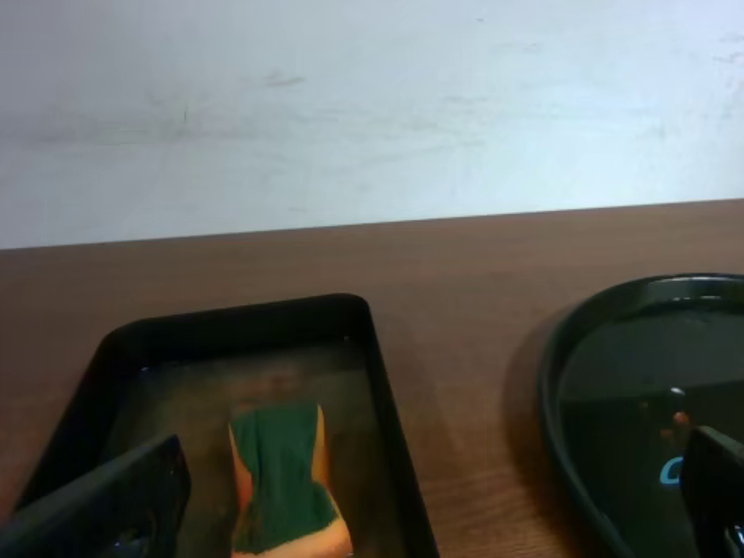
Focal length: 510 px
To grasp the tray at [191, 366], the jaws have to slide left.
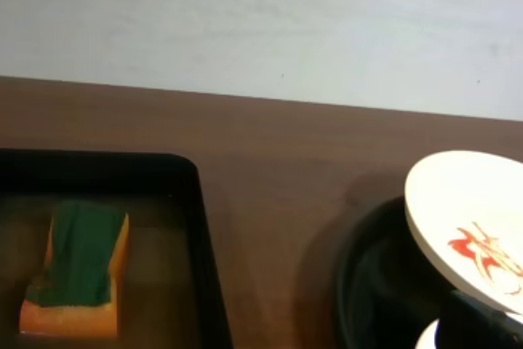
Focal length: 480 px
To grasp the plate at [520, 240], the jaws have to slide right.
